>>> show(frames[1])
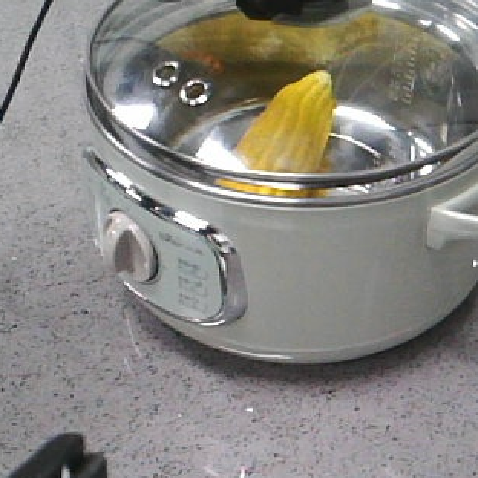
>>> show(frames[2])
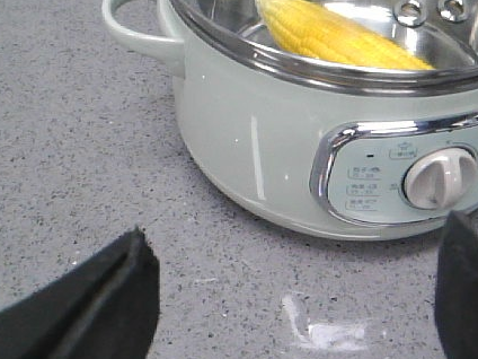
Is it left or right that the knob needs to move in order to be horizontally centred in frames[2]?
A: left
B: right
A: left
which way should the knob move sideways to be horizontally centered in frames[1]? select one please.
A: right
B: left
A: right
